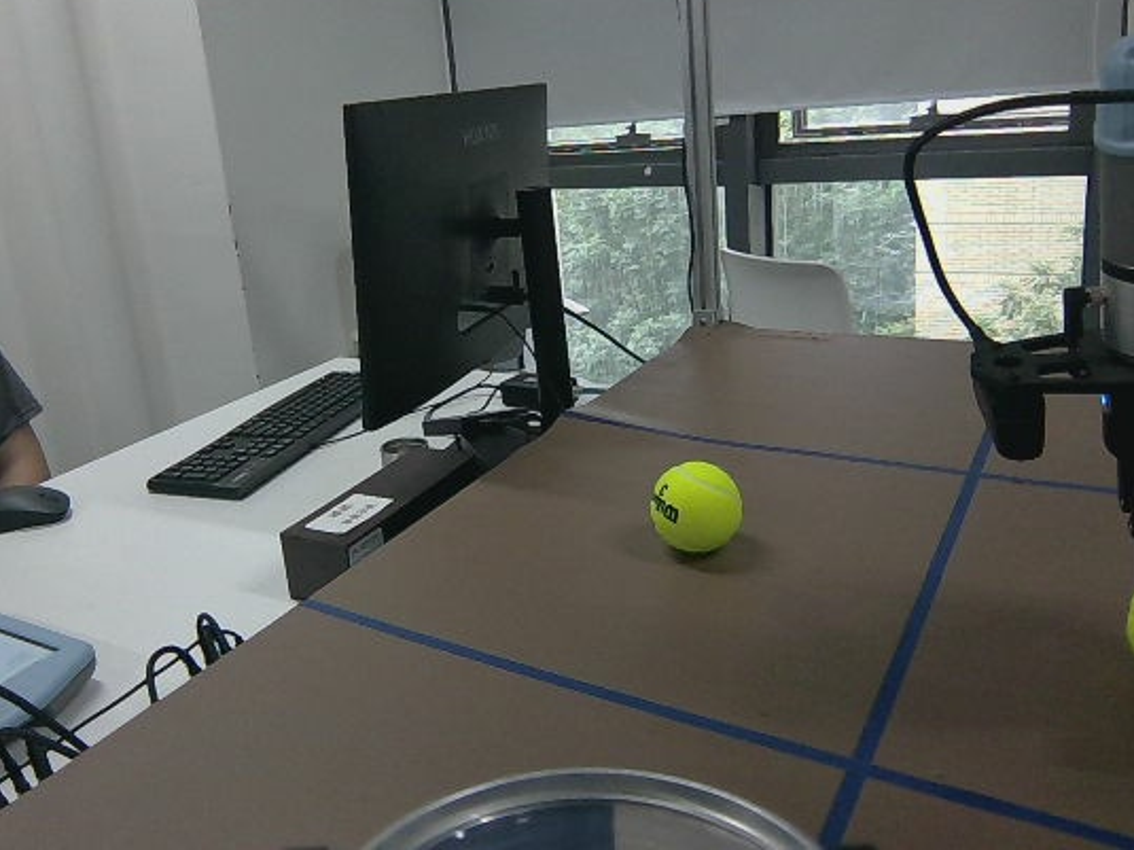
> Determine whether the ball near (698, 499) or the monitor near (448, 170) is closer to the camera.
It's the ball.
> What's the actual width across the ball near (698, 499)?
Looks like 6.7 centimetres.
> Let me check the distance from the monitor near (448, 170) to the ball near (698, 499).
About 49.9 centimetres apart.
